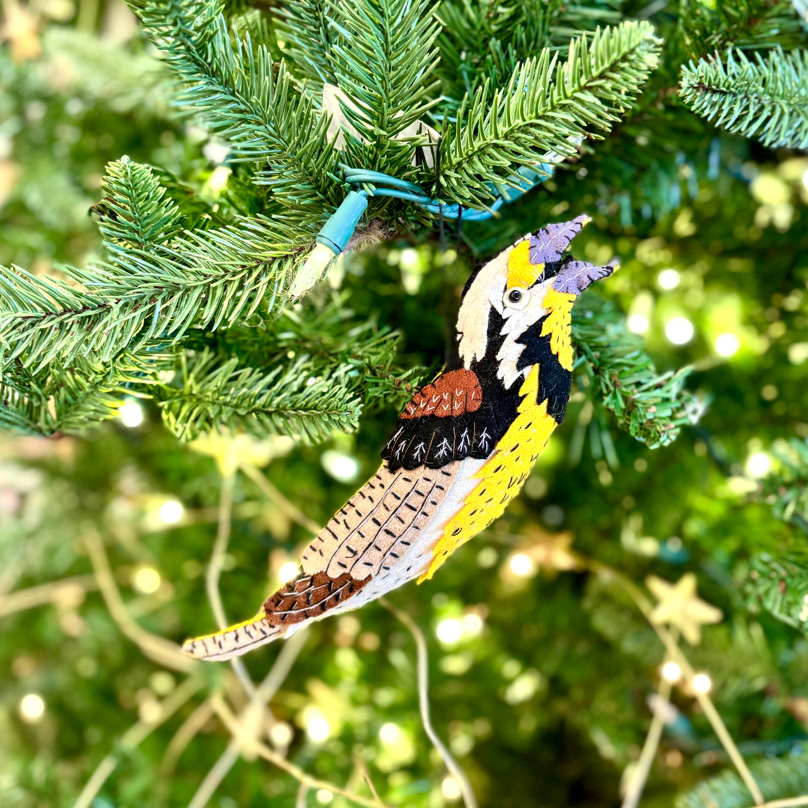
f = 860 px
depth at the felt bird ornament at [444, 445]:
8 in
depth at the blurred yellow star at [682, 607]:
13 in
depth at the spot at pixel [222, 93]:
8 in
